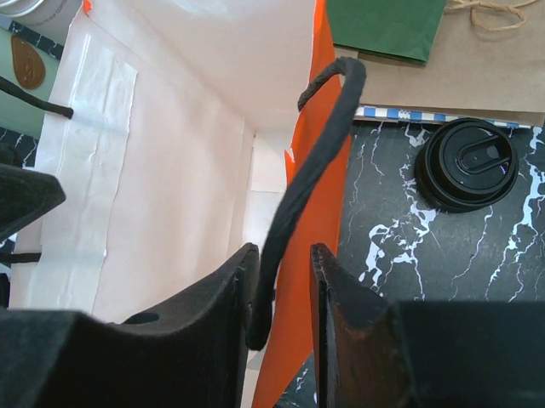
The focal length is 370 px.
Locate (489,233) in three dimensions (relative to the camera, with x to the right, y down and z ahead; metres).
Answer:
(0.224, 0.030, 0.364)

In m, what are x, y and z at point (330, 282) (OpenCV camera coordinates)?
(0.016, 0.021, 0.098)

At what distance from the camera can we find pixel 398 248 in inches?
15.13

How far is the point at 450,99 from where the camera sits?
0.344 metres

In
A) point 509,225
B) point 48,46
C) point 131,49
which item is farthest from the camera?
point 48,46

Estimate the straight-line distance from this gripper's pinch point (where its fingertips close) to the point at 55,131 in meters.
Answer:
0.136

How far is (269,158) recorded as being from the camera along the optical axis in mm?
423

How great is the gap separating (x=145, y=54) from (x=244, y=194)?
20.3cm

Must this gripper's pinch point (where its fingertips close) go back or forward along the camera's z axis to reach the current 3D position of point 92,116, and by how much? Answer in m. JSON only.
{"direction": "forward", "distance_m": 0.063}

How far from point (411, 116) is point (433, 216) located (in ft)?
0.353

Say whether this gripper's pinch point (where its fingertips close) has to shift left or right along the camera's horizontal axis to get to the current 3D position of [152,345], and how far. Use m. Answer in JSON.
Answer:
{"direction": "left", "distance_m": 0.018}

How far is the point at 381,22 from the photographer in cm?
36.2

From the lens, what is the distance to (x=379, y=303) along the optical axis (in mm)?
83

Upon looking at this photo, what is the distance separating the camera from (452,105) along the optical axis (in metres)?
0.343

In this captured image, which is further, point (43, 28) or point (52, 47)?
point (52, 47)

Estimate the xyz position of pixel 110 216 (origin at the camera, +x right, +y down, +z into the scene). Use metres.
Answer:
(-0.096, 0.007, 0.226)

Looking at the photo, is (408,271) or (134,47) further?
(408,271)

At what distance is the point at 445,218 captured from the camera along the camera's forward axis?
0.376m

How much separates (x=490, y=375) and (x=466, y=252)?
1.269 feet

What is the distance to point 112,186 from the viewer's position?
8.89 inches

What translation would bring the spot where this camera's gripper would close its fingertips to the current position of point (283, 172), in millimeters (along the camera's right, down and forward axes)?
(9, -55, 269)

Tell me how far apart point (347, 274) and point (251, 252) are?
42mm

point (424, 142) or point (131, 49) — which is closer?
point (131, 49)

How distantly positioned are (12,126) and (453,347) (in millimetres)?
542

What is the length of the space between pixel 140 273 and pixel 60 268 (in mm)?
53

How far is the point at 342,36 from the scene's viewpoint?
373mm

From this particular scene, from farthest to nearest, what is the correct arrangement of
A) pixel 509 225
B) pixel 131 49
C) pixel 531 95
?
pixel 509 225
pixel 531 95
pixel 131 49
